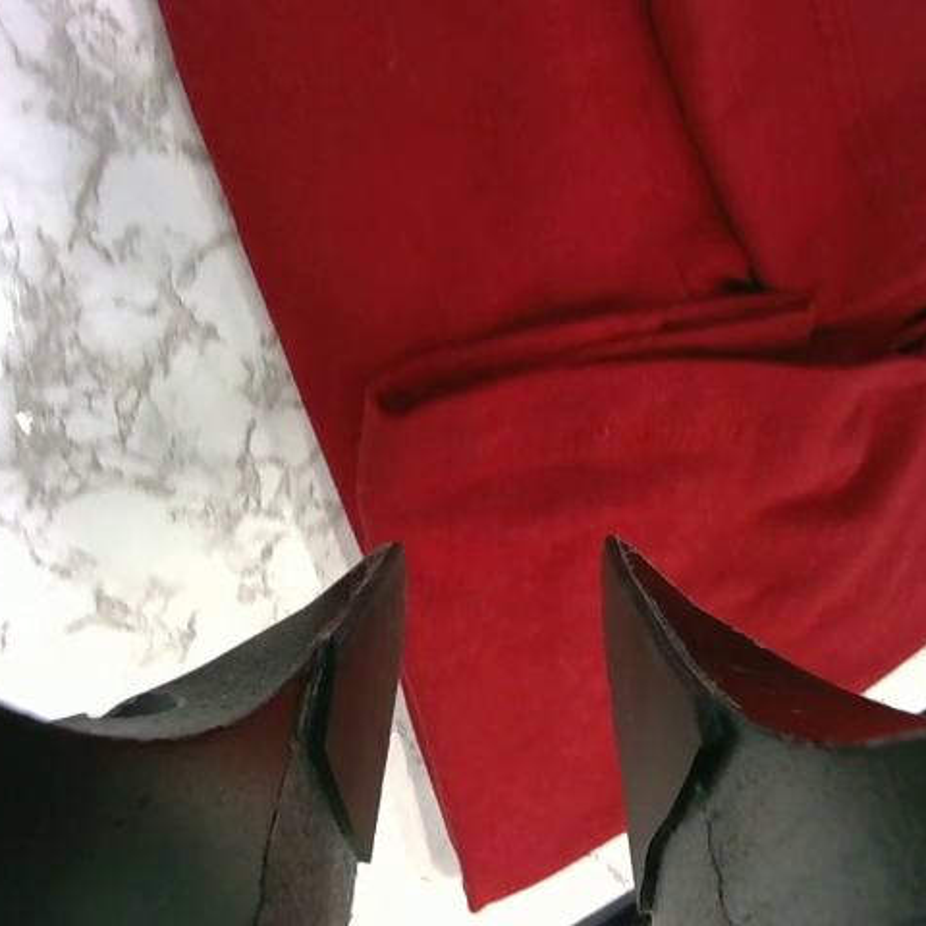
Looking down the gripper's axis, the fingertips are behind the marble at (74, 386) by 2.7 centimeters.
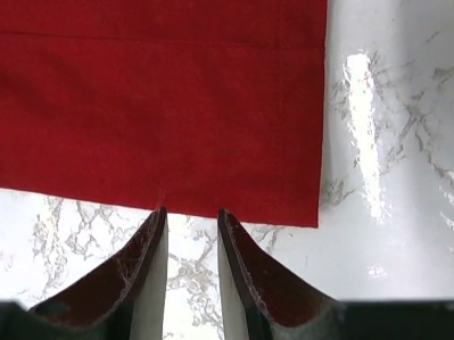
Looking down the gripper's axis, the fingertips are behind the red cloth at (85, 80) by 9.8 centimeters.
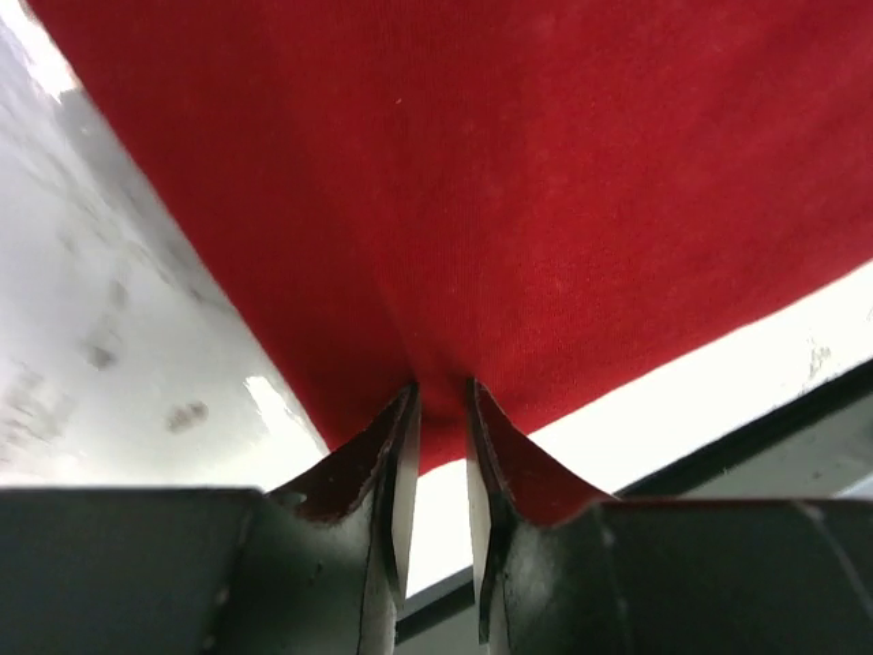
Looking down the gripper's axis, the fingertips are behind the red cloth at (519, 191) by 2.7 centimeters.
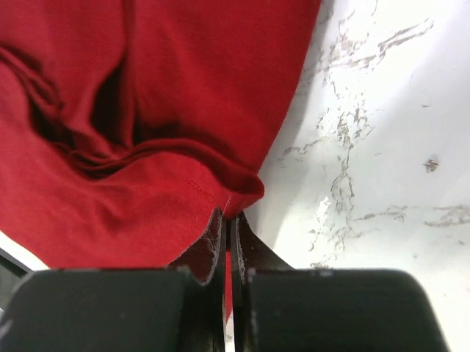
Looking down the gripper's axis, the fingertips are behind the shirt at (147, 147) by 3.7 centimeters.
